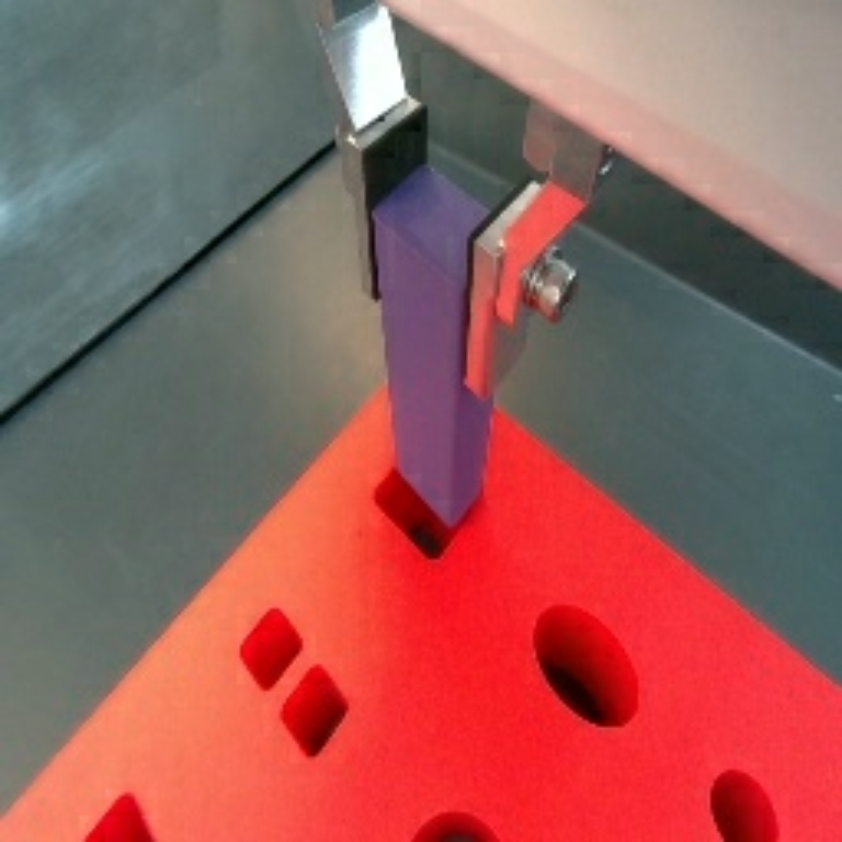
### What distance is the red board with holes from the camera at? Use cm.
20.6

